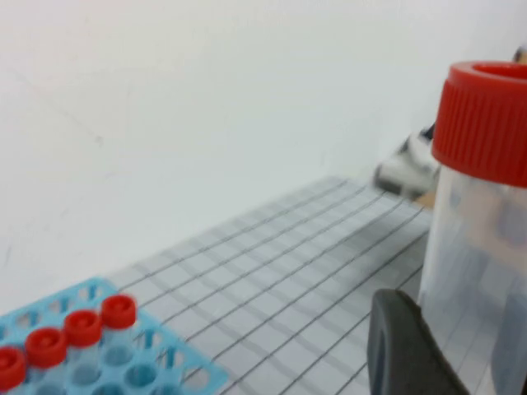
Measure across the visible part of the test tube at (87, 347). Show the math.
Actual size ≈ 2.3 cm
Edges: (69, 347), (99, 347)
Size in the image = 99 − 69 = 30 px
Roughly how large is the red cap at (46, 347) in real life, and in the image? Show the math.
Actual size ≈ 3.0 cm
Edges: (42, 329), (50, 366)
Size in the image = √((50 − 42)² + (366 − 329)²) = 38 px
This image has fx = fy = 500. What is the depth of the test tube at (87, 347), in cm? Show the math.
Distance from the camera = focal length × actual size ÷ size in the image = 500 × 2.3 ÷ 30 = 38.3 cm
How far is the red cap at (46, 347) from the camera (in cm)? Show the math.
Distance from the camera = focal length × actual size ÷ size in the image = 500 × 3.0 ÷ 38 = 39.5 cm
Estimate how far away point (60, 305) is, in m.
0.504
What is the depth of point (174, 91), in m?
0.605
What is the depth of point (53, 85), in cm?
48.5
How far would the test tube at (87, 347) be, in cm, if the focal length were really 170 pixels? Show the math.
Distance from the camera = focal length × actual size ÷ size in the image = 170 × 2.3 ÷ 30 = 13.0 cm
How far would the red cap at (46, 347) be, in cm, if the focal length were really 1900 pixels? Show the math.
Distance from the camera = focal length × actual size ÷ size in the image = 1900 × 3.0 ÷ 38 = 150.0 cm
